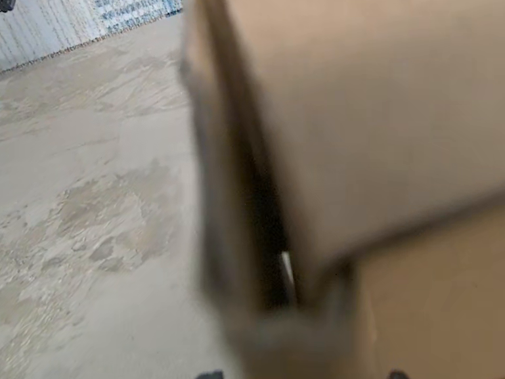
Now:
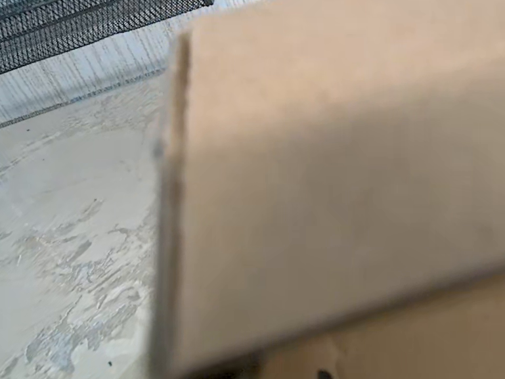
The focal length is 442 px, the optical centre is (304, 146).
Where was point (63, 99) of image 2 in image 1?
out of view
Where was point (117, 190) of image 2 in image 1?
out of view
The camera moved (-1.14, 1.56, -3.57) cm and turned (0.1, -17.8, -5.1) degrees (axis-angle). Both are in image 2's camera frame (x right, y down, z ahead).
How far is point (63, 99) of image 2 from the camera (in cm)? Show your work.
Match in image 1: out of view, so can't triangulate
Depth by eye ≈ 56.6 cm
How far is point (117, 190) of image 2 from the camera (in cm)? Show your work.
Match in image 1: out of view, so can't triangulate
Depth by eye ≈ 35.7 cm
